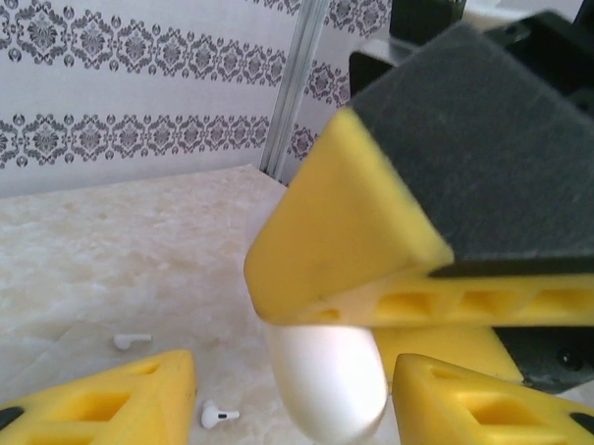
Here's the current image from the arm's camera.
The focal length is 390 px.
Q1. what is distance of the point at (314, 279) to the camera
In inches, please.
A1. The camera is 2.5 inches from the point at (314, 279).

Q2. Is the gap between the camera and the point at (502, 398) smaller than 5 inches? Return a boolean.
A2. True

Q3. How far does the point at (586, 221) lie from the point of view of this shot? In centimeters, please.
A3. Approximately 4.9 centimeters.

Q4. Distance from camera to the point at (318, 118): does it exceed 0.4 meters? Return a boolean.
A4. True

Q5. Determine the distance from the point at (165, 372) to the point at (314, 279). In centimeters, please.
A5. Best guess: 3.8 centimeters.

